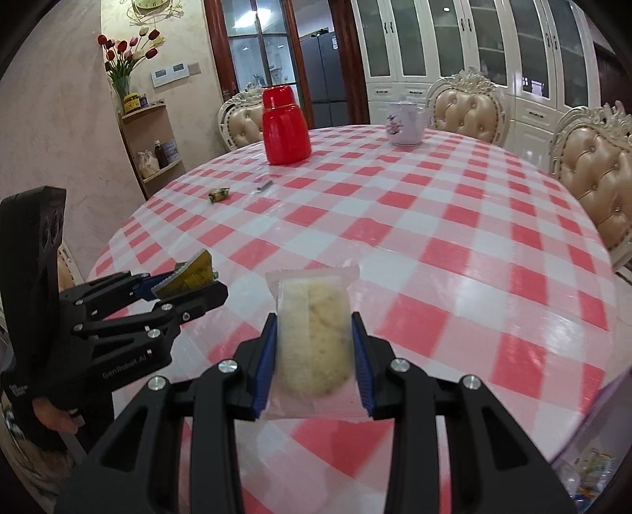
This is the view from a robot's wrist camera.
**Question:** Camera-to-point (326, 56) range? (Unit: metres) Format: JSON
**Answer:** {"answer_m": 2.20}

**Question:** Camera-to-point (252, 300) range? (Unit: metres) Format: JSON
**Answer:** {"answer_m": 0.26}

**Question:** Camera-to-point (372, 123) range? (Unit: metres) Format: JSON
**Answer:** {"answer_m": 2.30}

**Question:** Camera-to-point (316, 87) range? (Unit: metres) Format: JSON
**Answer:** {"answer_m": 2.60}

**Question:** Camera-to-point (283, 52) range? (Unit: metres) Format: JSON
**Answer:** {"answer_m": 1.51}

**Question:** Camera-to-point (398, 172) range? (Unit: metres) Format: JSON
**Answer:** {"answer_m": 0.49}

